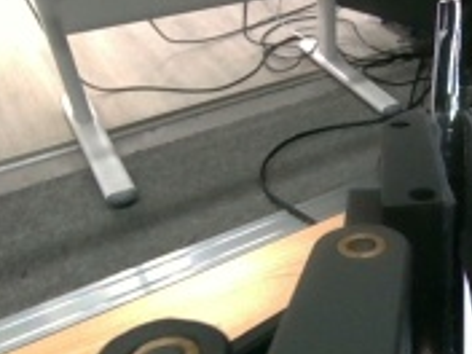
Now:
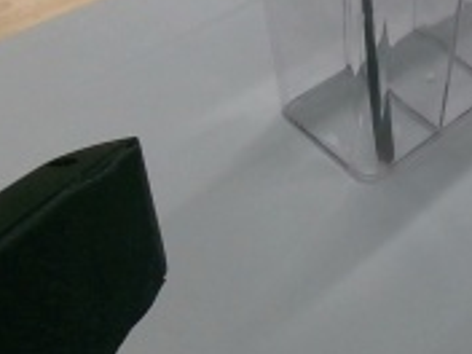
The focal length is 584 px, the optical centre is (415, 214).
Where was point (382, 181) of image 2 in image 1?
out of view
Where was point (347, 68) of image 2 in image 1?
out of view
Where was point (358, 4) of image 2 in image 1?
out of view
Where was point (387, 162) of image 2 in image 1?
out of view
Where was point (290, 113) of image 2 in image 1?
out of view
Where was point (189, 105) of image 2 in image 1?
out of view
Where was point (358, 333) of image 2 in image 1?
out of view
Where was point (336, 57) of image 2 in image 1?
out of view
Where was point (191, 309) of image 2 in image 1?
out of view
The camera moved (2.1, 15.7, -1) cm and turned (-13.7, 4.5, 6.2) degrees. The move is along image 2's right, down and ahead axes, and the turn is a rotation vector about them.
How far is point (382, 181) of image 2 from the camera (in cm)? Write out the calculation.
Match in image 1: out of view, so can't triangulate
Estimated depth ~ 24.0 cm
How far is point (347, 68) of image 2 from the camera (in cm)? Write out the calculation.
Match in image 1: out of view, so can't triangulate
Estimated depth ~ 19.4 cm
